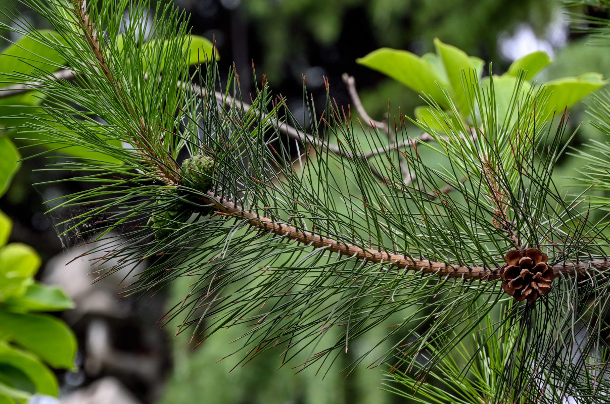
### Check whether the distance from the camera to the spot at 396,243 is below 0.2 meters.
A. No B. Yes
A. No

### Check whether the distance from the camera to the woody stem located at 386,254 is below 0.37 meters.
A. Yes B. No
B. No

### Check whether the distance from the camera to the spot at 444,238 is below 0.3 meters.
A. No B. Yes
A. No

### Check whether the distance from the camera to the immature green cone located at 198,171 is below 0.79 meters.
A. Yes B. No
A. Yes

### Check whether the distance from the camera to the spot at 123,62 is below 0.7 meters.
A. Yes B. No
A. Yes

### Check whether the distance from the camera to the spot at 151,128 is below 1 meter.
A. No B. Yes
B. Yes

